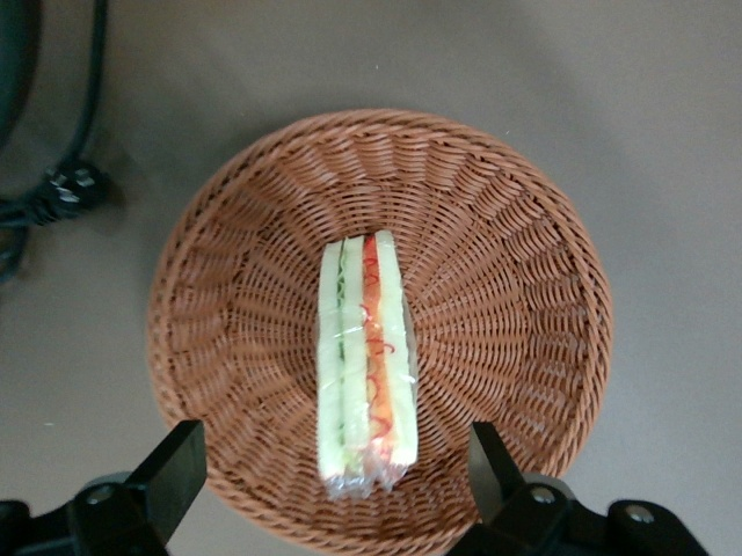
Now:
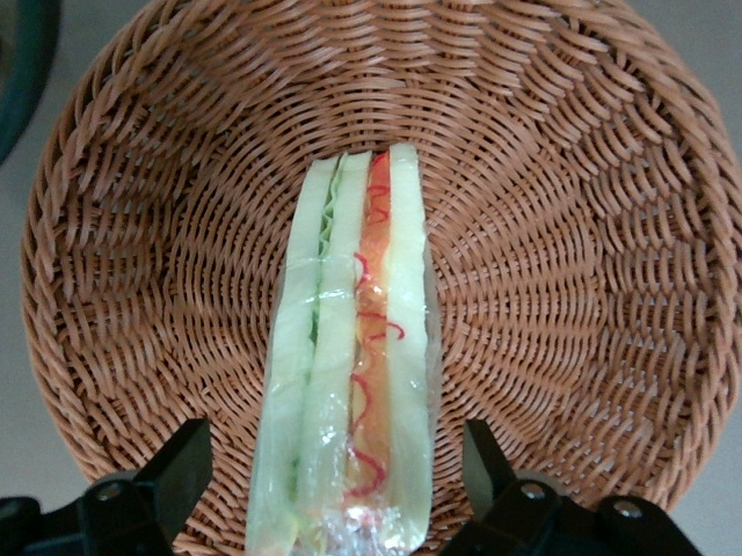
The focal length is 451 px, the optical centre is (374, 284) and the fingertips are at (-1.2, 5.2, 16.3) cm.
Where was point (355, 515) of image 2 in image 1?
[377, 449]
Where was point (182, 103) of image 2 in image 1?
[241, 217]
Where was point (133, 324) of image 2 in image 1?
[212, 362]
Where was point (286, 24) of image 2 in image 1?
[304, 166]
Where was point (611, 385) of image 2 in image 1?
[539, 373]
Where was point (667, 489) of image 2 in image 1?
[574, 436]
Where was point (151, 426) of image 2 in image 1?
[229, 432]
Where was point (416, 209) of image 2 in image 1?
[395, 273]
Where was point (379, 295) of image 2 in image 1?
[378, 329]
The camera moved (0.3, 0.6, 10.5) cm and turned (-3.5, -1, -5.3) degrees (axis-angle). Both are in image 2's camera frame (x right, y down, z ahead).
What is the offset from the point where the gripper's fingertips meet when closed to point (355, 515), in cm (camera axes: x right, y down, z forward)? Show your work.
In image 1: (377, 449)
Lens distortion: small
Corrected for the turn = (377, 449) rotated by (3.5, 1, 5.3) degrees = (371, 418)
Parallax in y = 418 − 515 = -97 px
Pixels from centre = 418 − 284 = 134 px
Depth = (focal length × move down − pixels from centre × move ahead) / parallax = (451 × 0.6 − 134 × 10.5) / (-97) = (270.6 − 1407) / (-97) = -1136.4 / (-97) = 11.7 cm
Right of the camera = (x − centre x) × depth / focal length = (355 − 374) × 11.7 / 451 = -0.5 cm
Down from the camera = (y − centre y) × depth / focal length = (515 − 284) × 11.7 / 451 = 6.0 cm
Offset = (right, down, depth) − fingertips = (-0.5, 6.0, 11.7) − (-1.2, 5.2, 16.3) = (0.7, 0.8, -4.6) cm
Between the fingers? maybe
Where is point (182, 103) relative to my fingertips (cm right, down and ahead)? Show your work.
In image 1: (241, 217)
Lens distortion: small
Corrected for the turn = (241, 217) rotated by (3.5, 1, 5.3) degrees = (256, 177)
Parallax in x = 256 − 182 = 74 px
Pixels from centre = 256 − 374 = -118 px
Depth = (focal length × move right − pixels from centre × move ahead) / parallax = (451 × 0.3 − (-118) × 10.5) / 74 = (135.3 − (-1239)) / 74 = 1374.3 / 74 = 18.6 cm
Right of the camera = (x − centre x) × depth / focal length = (182 − 374) × 18.6 / 451 = -7.9 cm
Down from the camera = (y − centre y) × depth / focal length = (103 − 284) × 18.6 / 451 = -7.5 cm
Offset = (right, down, depth) − fingertips = (-7.9, -7.5, 18.6) − (-1.2, 5.2, 16.3) = (-6.7, -12.7, 2.3) cm
Between the fingers? no
